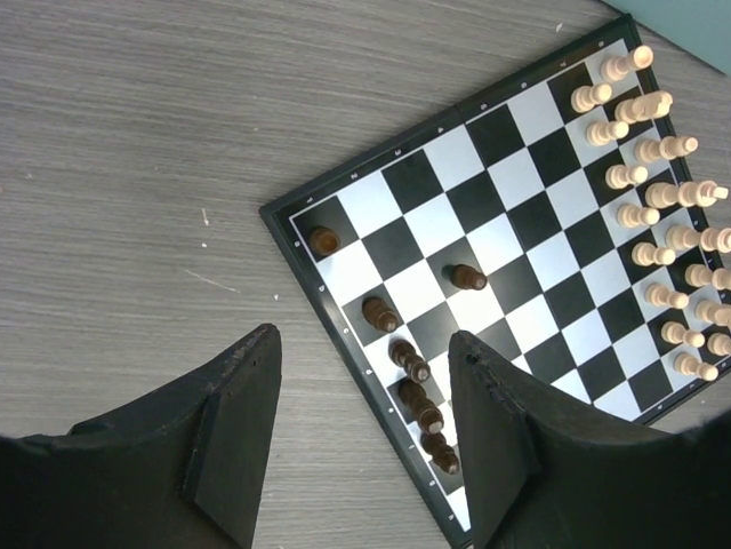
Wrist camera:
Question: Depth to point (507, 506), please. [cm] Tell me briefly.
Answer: The camera sees point (507, 506) at a depth of 8.3 cm.

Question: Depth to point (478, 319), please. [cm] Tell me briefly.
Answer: The camera sees point (478, 319) at a depth of 33.3 cm.

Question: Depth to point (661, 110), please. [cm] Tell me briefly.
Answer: The camera sees point (661, 110) at a depth of 30.3 cm.

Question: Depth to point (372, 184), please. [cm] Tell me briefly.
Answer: The camera sees point (372, 184) at a depth of 31.0 cm.

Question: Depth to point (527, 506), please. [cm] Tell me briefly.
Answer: The camera sees point (527, 506) at a depth of 7.4 cm.

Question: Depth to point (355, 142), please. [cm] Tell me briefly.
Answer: The camera sees point (355, 142) at a depth of 32.1 cm.

